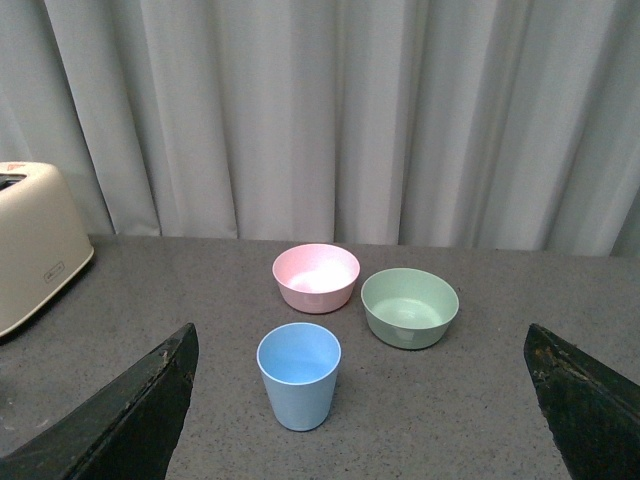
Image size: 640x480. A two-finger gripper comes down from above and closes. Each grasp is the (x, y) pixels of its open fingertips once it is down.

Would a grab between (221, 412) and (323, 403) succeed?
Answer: No

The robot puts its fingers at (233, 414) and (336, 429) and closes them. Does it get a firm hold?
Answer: No

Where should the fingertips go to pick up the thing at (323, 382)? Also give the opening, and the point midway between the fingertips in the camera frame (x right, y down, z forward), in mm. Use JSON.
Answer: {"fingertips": [[249, 391], [346, 404]], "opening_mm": 90, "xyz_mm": [-21, 139, 360]}

